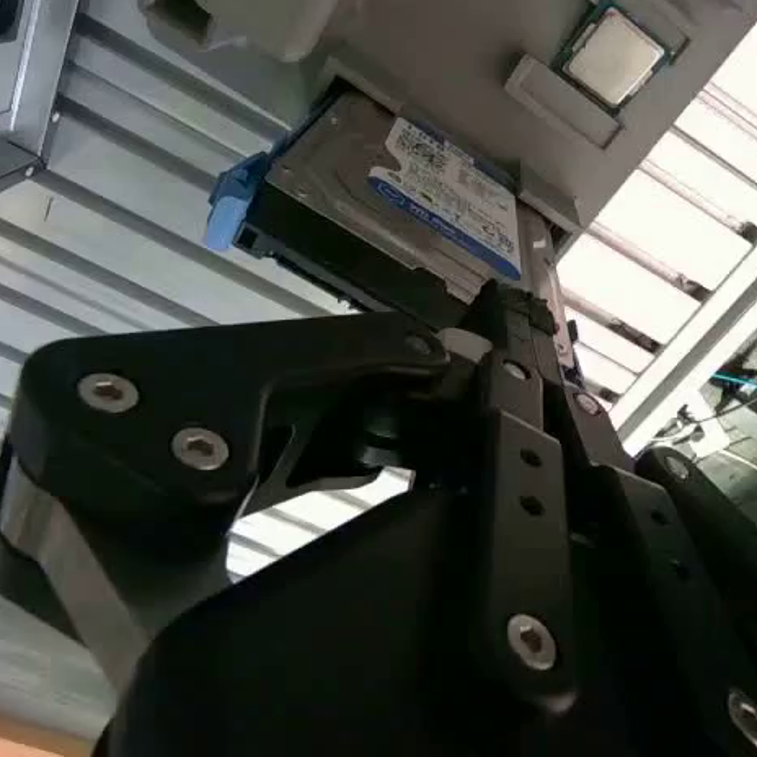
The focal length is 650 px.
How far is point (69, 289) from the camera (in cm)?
35.7
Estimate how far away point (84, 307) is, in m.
0.362
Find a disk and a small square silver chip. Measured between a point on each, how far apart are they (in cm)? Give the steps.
Disk: at (421, 194), depth ~ 21.6 cm
Small square silver chip: at (614, 57), depth ~ 27.0 cm
Gap across the image ~ 10.5 cm
Depth gap = 27.0 - 21.6 = 5.4 cm
Distance = sqrt(gap across the image**2 + depth gap**2) = sqrt(10.5**2 + 5.4**2) = 11.8 cm
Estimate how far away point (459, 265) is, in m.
0.193
